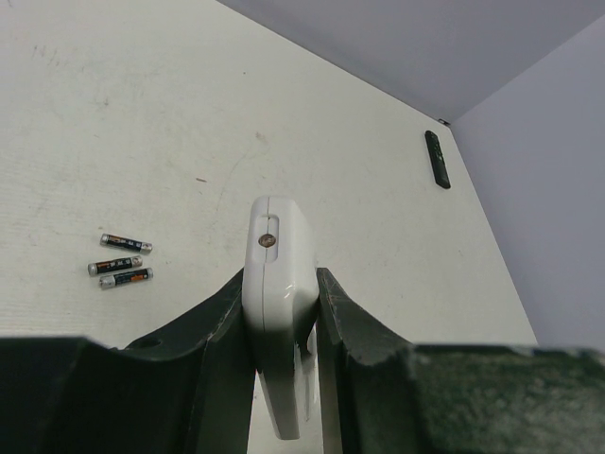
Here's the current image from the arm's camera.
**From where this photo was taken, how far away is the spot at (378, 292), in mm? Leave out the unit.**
520

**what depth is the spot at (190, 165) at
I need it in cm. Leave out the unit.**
41.9

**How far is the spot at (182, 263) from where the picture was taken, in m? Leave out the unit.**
0.362

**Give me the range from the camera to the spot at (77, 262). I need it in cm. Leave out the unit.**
30.6

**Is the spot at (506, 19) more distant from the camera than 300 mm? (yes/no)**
Yes

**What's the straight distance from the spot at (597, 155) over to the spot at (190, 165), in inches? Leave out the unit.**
31.1

